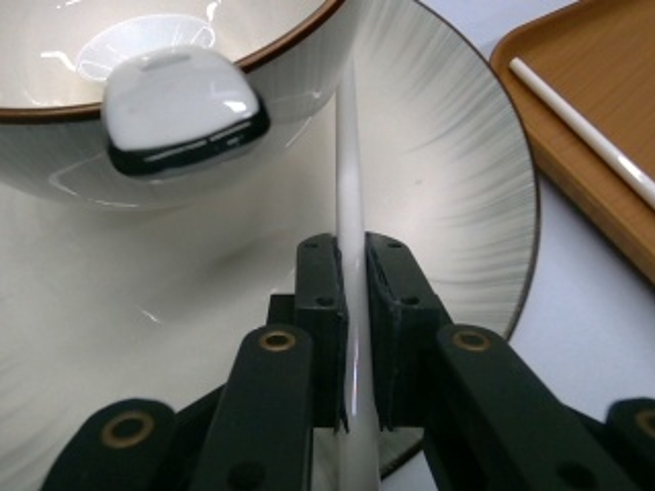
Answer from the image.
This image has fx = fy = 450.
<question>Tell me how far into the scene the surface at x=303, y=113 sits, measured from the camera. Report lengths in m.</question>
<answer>0.10 m</answer>
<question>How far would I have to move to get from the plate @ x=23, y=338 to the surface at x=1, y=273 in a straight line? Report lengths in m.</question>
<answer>0.02 m</answer>
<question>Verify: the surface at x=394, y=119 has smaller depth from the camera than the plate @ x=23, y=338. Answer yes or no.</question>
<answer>No</answer>
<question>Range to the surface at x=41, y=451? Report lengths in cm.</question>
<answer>9 cm</answer>
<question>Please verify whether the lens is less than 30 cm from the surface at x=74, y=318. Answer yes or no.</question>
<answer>Yes</answer>
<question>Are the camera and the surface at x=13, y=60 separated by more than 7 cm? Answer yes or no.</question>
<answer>Yes</answer>
